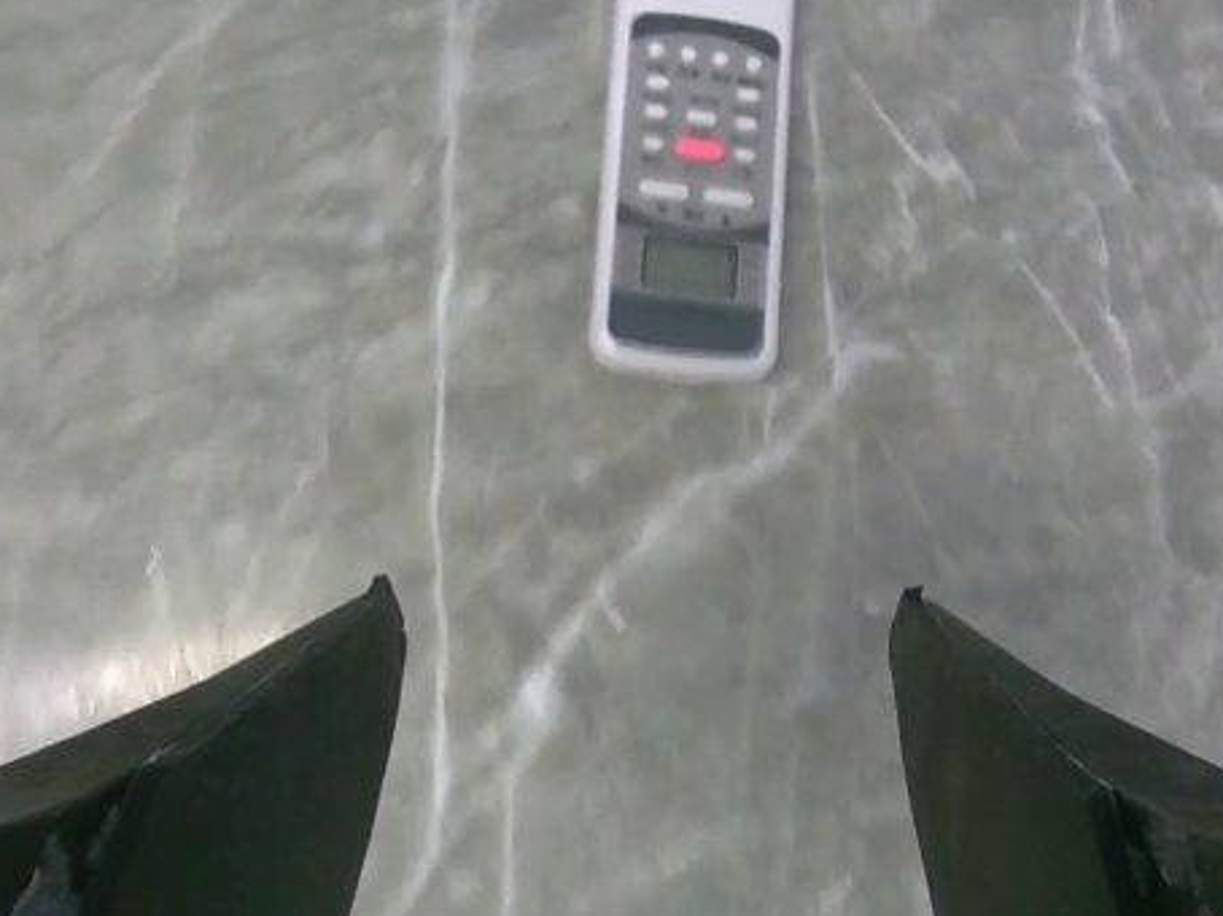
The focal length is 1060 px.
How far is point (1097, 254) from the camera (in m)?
0.34
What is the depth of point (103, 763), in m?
0.09
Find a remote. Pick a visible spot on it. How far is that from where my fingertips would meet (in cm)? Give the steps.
Where the fingertips would meet: pixel (642, 624), depth ≈ 14.9 cm
Remote: pixel (699, 101), depth ≈ 31.0 cm
Forward = object depth − fingertip depth = 31.0 − 14.9 = 16.1 cm
Right of the fingertips ≈ 1.1 cm
Down from the fingertips ≈ -13.3 cm
Straight-line distance = √(forward² + right² + down²) = √(16.1² + 1.1² + (-13.3)²) = 20.9 cm
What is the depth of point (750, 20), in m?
0.32
